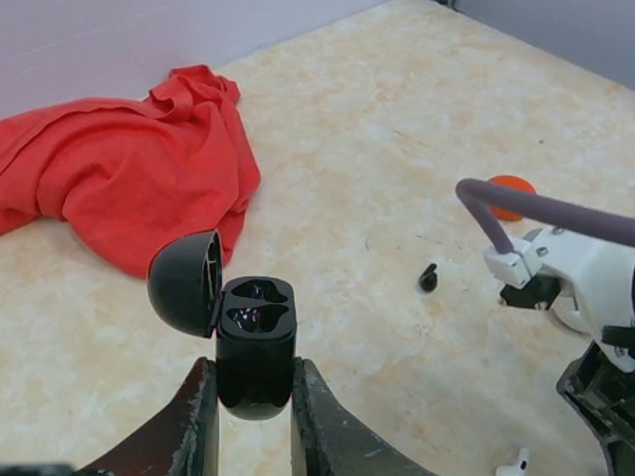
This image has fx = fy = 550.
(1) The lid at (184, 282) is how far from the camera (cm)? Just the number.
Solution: 13.3
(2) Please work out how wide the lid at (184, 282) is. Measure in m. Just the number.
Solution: 0.019
